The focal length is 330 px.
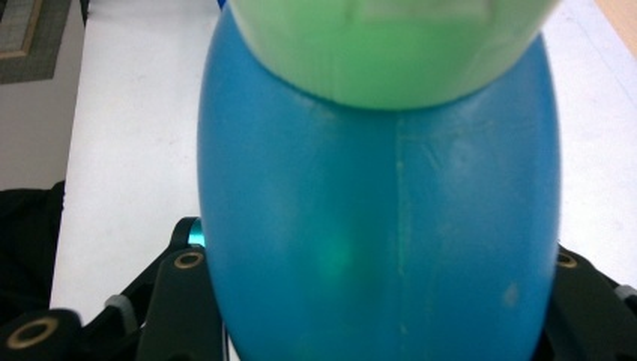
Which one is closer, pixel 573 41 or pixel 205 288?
pixel 205 288

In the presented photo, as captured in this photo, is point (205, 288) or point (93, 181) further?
point (93, 181)

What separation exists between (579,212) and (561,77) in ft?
0.41

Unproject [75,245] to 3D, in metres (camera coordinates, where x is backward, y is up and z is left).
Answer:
(-0.246, -0.050, 0.184)

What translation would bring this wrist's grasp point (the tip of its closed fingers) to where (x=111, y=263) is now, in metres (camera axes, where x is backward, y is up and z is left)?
(-0.128, -0.056, 0.162)

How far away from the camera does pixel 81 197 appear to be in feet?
0.85

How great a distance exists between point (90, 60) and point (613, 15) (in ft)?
1.66

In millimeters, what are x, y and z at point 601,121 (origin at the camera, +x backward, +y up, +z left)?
(-266, 48, -233)

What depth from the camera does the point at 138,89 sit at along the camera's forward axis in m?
0.30

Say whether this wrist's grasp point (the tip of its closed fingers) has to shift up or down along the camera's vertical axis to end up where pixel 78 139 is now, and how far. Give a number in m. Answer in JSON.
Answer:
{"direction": "up", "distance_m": 0.042}

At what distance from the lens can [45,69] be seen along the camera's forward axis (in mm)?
1020

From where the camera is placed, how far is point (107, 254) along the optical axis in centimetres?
24.3

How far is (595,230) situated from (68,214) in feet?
1.31

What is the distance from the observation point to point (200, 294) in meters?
0.07

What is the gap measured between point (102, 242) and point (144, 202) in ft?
0.14

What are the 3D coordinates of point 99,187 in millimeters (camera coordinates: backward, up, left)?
(-263, -6, 177)

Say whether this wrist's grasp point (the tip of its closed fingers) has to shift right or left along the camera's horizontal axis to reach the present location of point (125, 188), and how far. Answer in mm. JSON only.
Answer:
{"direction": "left", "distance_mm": 164}

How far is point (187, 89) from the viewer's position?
0.969 ft

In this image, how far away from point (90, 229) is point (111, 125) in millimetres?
92

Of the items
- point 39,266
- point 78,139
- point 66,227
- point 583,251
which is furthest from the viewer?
point 39,266

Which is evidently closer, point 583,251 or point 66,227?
point 583,251

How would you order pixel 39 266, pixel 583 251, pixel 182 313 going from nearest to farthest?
pixel 182 313 < pixel 583 251 < pixel 39 266

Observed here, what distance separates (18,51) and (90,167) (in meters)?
1.17

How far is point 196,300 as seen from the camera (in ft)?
0.21

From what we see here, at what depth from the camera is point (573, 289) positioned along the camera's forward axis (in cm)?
6.5

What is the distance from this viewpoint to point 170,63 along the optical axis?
307 millimetres

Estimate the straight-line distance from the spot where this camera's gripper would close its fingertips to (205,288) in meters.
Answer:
0.06
